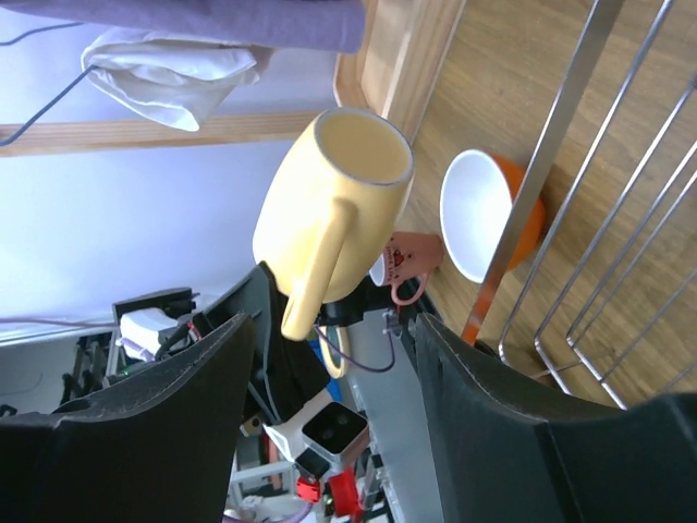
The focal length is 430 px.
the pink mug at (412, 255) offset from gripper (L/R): 8.6 cm to the right
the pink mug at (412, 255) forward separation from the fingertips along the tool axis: 27.9 cm
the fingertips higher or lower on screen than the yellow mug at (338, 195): lower
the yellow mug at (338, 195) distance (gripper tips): 8.4 cm
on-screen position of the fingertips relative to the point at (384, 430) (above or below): above
